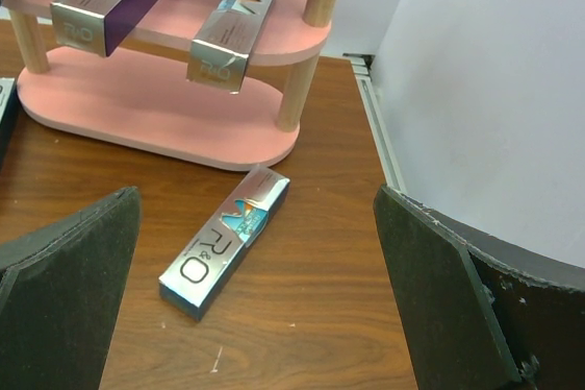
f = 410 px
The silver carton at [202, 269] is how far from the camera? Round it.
It's 40 cm away.
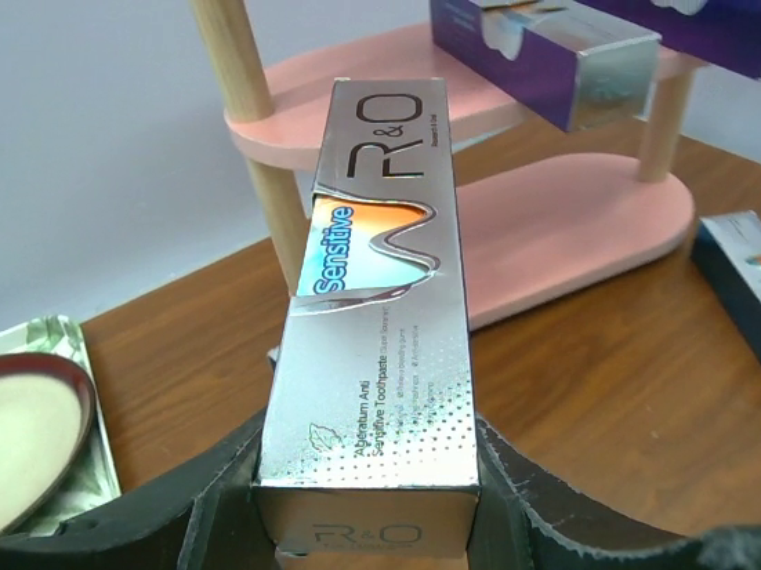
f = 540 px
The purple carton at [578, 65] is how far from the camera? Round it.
It's 26 cm away.
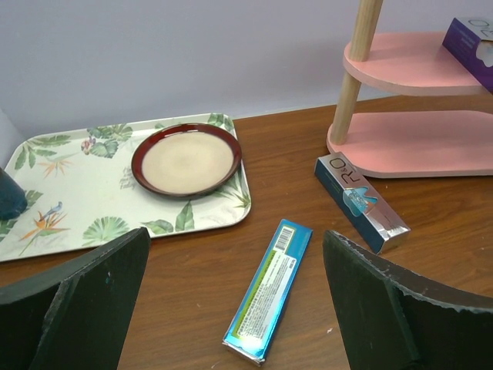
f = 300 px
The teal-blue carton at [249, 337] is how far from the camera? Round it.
It's 34 cm away.
